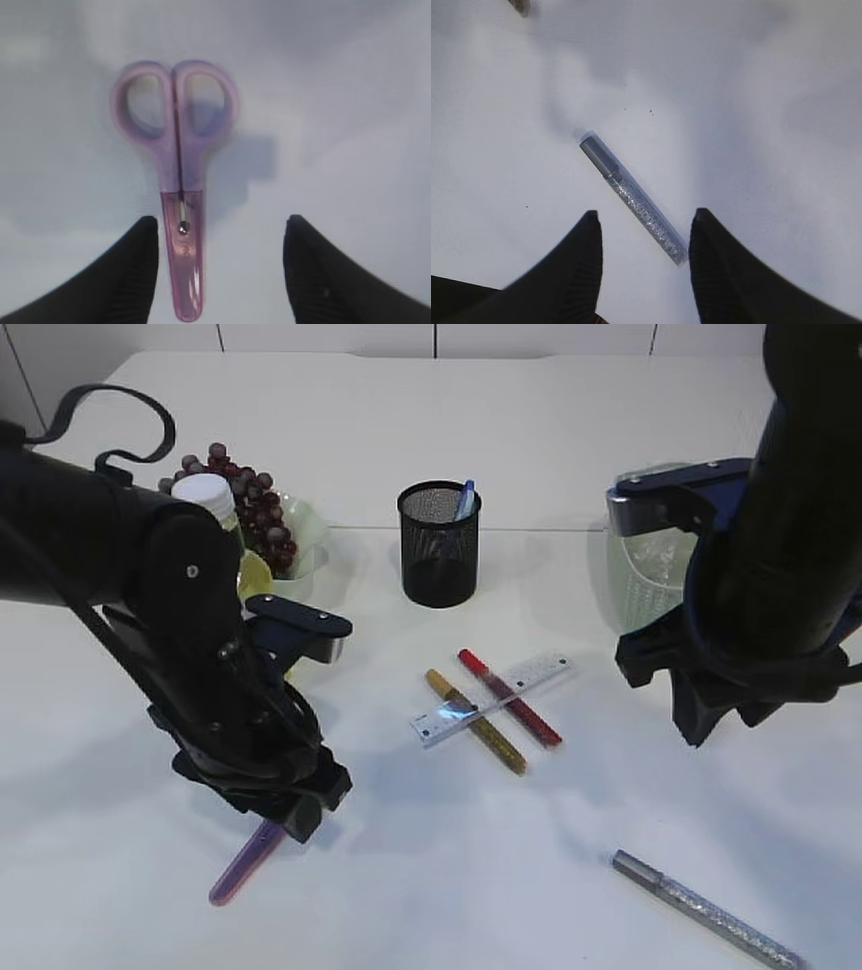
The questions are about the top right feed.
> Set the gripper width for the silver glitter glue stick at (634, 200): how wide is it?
About 1.9 cm.
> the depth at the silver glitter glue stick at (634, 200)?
About 25.2 cm.
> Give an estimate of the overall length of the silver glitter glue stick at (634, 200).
About 13.8 cm.
